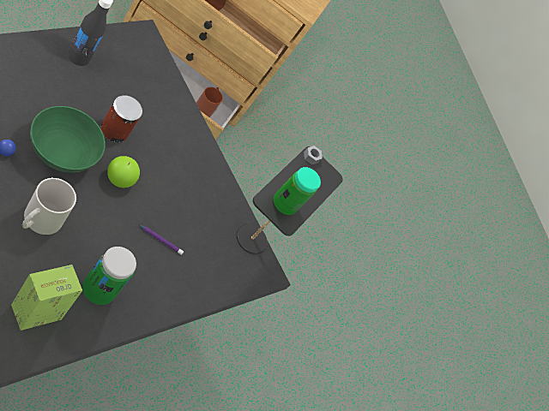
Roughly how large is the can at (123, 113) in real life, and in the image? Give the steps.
Physical span ≈ 12.6 cm
Edges: (109, 140), (133, 97)
Apparent span = √((133 - 109)² + (140 - 97)²) = 49 px
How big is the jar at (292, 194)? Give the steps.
Physical span ≈ 12.5 cm
Edges: (278, 209), (315, 172)
Apparent span = √((315 - 278)² + (209 - 172)²) = 52 px
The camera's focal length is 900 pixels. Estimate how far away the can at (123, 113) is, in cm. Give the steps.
Depth = focal length · physical span / apparent span = 900 · 12.6 / 49 = 231.4 cm
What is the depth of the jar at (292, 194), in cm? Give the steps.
Depth = focal length · physical span / apparent span = 900 · 12.5 / 52 = 216.3 cm
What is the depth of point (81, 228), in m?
2.107
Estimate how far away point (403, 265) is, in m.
3.390
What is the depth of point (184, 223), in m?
2.253
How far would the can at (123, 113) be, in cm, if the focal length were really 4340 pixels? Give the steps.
Depth = focal length · physical span / apparent span = 4340 · 12.6 / 49 = 1116.0 cm
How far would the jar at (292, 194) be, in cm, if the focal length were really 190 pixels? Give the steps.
Depth = focal length · physical span / apparent span = 190 · 12.5 / 52 = 45.7 cm
